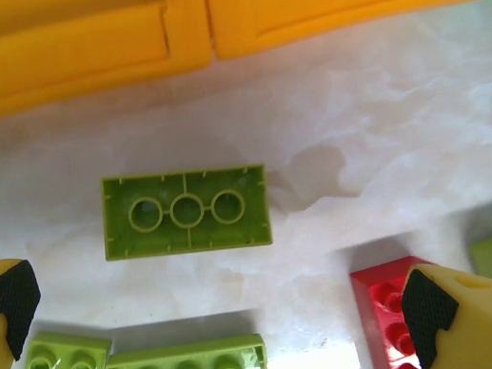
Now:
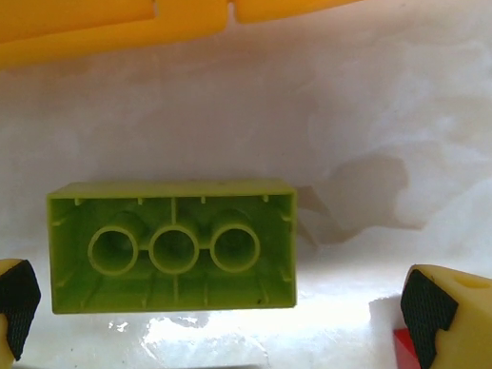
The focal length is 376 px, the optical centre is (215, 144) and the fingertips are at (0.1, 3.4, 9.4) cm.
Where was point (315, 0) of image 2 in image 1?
[263, 43]
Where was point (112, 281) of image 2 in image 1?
[145, 237]
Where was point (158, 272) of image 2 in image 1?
[176, 228]
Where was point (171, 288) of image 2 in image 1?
[186, 237]
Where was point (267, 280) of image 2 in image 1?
[252, 227]
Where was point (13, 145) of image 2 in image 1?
[67, 155]
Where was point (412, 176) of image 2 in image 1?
[348, 158]
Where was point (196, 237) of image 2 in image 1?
[201, 200]
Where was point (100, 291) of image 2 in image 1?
[138, 244]
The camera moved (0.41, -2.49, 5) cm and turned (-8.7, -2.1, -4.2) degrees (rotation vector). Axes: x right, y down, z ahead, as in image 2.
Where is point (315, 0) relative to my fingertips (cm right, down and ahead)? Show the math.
Same point in image 1: (263, 43)
Lens distortion: small
Without the rotation = (263, 43) rotated by (8.7, 2.1, 4.2) degrees = (290, -17)
Disparity in x = 290 − 315 = -25 px
Pixels from centre = 290 − 215 = 75 px
Depth = (focal length × move right − pixels from centre × move ahead) ÷ disparity = (376 × 0.41 − 75 × 5) ÷ (-25) = (154.16 − 375) ÷ (-25) = -220.84 ÷ (-25) = 8.8 cm
Right of the camera = (x − centre x) × depth ÷ focal length = (315 − 215) × 8.8 ÷ 376 = 2.3 cm
Down from the camera = (y − centre y) × depth ÷ focal length = (0 − 144) × 8.8 ÷ 376 = -3.4 cm
Offset = (right, down, depth) − fingertips = (2.3, -3.4, 8.8) − (0.1, 3.4, 9.4) = (2.2, -6.8, -0.6) cm
Between the fingers? no
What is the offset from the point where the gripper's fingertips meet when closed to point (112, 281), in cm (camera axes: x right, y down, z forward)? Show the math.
Same point in image 1: (145, 237)
Lens distortion: small
Without the rotation = (145, 237) rotated by (8.7, 2.1, 4.2) degrees = (156, 173)
Disparity in y = 173 − 281 = -108 px
Pixels from centre = 173 − 144 = 29 px
Depth = (focal length × move down − pixels from centre × move ahead) ÷ disparity = (376 × (-2.49) − 29 × 5) ÷ (-108) = (-936.24 − 145) ÷ (-108) = -1081.24 ÷ (-108) = 10.0 cm
Right of the camera = (x − centre x) × depth ÷ focal length = (112 − 215) × 10.0 ÷ 376 = -2.7 cm
Down from the camera = (y − centre y) × depth ÷ focal length = (281 − 144) × 10.0 ÷ 376 = 3.6 cm
Offset = (right, down, depth) − fingertips = (-2.7, 3.6, 10.0) − (0.1, 3.4, 9.4) = (-2.8, 0.2, 0.6) cm
Between the fingers? maybe
